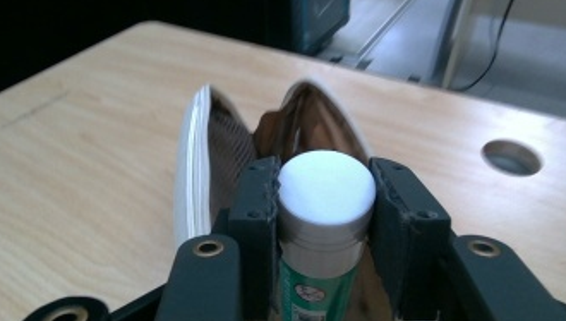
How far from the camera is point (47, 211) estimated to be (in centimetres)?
31.4

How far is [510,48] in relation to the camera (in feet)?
5.894

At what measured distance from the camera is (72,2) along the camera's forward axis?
3.484ft

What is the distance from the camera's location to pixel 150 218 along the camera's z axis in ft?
0.993

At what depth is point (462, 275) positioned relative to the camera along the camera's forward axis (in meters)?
0.064

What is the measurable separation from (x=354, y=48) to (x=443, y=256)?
6.271 ft

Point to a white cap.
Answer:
(325,186)

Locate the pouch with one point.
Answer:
(213,145)

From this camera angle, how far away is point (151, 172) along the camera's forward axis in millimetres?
344

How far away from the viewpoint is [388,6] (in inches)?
89.49

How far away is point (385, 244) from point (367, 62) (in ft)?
5.878

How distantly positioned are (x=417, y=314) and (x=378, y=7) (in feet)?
7.990

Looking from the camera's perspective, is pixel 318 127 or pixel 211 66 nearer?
pixel 318 127

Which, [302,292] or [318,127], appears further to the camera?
[318,127]

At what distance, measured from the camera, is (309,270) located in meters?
0.094

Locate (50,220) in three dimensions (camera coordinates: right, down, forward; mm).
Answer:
(-190, 49, 307)

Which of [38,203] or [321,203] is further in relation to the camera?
[38,203]

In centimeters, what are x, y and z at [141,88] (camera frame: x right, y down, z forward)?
(-17.0, -8.6, 45.3)

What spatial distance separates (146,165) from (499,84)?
1646 mm
